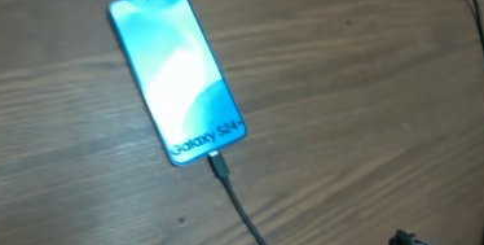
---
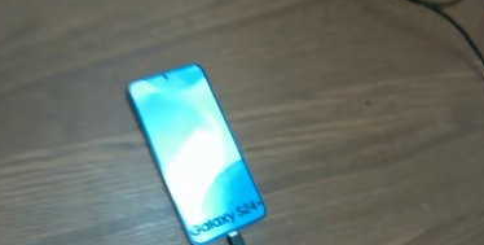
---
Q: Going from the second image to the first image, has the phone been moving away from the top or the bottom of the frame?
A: the bottom
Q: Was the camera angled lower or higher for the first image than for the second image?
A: lower
